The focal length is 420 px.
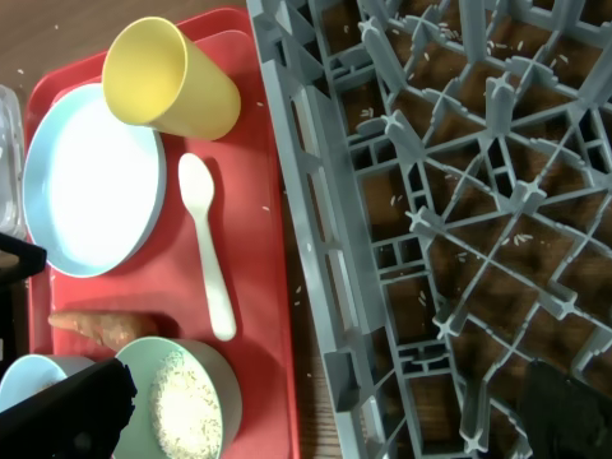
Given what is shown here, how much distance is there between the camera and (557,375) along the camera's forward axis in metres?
0.080

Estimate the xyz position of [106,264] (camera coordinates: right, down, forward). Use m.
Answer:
(-0.182, 0.032, 0.385)

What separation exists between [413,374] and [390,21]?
241 mm

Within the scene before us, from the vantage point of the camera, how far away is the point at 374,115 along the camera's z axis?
0.983 feet

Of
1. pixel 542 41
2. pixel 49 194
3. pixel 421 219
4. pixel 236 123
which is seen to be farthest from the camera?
pixel 49 194

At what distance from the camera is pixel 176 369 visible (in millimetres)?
342

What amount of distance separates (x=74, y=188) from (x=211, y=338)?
0.219 meters

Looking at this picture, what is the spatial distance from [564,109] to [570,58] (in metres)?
0.040

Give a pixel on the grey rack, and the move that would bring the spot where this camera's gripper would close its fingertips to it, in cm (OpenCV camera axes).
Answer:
(506,218), offset (12.4, -4.1, 16.1)

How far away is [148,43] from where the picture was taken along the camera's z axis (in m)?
0.300

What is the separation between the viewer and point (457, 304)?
0.259 meters

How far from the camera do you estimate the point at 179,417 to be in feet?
1.123

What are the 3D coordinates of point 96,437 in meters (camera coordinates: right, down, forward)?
(-0.042, 0.042, 0.084)

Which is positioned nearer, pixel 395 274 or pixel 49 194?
pixel 395 274

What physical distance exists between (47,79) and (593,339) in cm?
53.4

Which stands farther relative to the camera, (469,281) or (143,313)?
(143,313)

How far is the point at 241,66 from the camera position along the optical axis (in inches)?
13.91

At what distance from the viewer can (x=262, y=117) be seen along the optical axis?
13.44 inches
